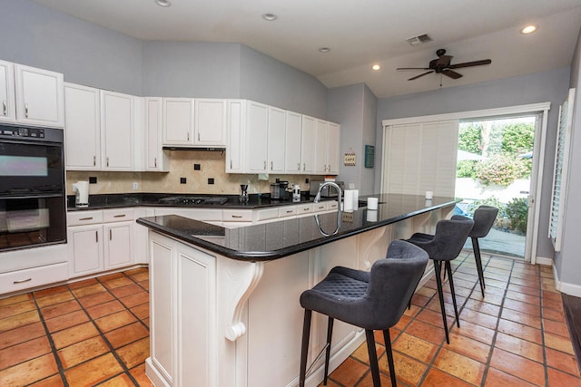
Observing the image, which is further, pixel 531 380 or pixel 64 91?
pixel 64 91

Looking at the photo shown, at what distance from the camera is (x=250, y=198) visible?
4.43 metres

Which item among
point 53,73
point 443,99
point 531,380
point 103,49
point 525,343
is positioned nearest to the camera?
point 531,380

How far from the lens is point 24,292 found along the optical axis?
9.45 feet

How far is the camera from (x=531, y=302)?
2.93m

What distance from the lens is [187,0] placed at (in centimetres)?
301

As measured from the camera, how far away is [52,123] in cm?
291

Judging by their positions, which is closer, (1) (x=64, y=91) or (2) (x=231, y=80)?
(1) (x=64, y=91)

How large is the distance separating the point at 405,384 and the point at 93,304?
274 cm

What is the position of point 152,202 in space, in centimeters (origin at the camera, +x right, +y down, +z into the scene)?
(-180, 12, 371)

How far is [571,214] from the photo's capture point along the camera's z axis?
3084mm

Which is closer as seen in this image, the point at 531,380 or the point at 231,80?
the point at 531,380

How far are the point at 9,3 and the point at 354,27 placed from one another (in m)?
3.72

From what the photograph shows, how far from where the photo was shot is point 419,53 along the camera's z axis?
163 inches

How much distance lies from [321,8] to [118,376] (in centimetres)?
371

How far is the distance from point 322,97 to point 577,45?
349cm

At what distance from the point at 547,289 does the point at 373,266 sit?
3489 mm

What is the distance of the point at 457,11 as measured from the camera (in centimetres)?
308

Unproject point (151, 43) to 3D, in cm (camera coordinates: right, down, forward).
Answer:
(-192, -207, 392)

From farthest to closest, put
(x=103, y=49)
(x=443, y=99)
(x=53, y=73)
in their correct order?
(x=443, y=99)
(x=103, y=49)
(x=53, y=73)

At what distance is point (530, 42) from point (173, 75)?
4.69 meters

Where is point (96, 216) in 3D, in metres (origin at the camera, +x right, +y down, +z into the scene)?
(-2.20, 0.26, 3.23)

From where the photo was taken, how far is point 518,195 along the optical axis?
4.48m
